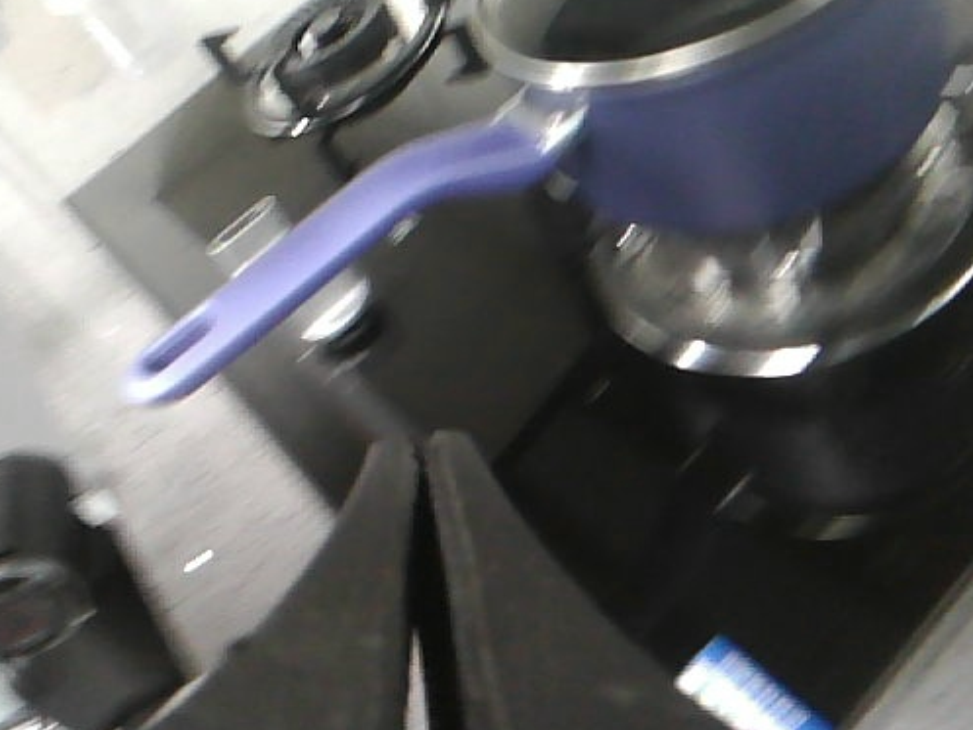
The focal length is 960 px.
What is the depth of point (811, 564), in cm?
32.5
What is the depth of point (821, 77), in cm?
31.5
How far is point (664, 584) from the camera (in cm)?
34.4
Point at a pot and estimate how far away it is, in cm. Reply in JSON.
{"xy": [713, 14], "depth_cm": 31.2}
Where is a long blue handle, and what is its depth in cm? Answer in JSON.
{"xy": [500, 155], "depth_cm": 33.8}
